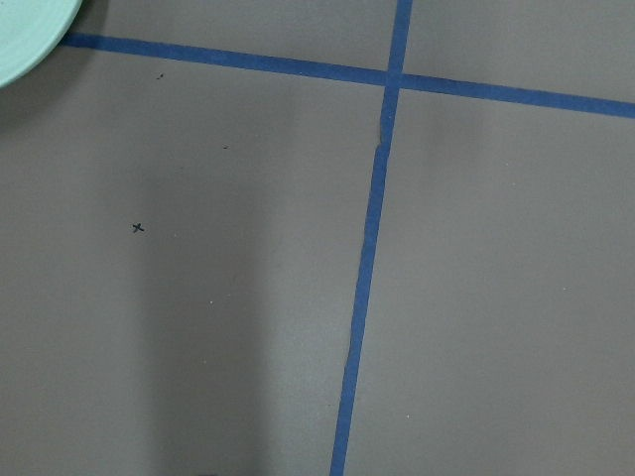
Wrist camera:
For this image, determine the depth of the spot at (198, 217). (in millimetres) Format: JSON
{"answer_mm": 328}
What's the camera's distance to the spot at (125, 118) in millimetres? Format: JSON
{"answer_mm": 320}
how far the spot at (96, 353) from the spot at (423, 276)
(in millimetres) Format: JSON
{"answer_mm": 248}
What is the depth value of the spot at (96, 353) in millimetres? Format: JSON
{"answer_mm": 341}
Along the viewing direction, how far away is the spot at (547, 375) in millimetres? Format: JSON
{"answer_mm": 340}
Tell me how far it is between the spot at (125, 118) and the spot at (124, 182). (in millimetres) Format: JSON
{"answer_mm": 45}
